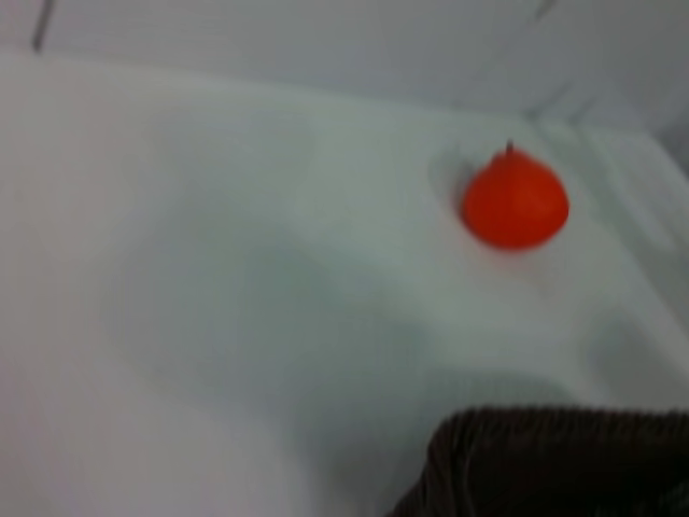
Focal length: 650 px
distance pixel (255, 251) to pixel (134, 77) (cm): 15.5
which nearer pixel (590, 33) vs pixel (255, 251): pixel (255, 251)
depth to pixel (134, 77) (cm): 45.0
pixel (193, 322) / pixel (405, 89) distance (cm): 30.3
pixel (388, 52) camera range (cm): 51.1
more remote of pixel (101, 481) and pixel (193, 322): pixel (193, 322)
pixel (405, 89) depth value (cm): 55.7
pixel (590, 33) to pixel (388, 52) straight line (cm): 18.7
